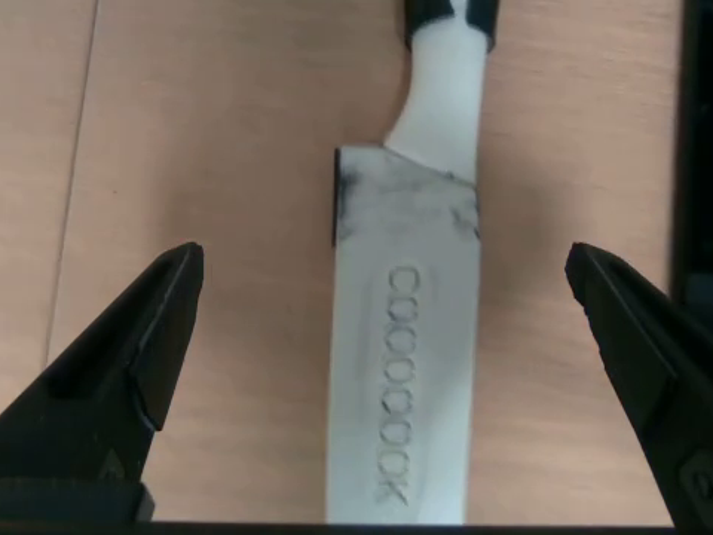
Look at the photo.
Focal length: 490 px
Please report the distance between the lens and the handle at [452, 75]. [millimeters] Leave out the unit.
149

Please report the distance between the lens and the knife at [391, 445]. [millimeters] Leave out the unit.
139

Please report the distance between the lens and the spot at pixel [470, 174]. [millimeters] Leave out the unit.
148

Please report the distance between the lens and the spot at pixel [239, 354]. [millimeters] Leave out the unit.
154

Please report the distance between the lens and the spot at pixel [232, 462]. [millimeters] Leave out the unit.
150

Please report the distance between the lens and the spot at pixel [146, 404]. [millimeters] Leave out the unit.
87

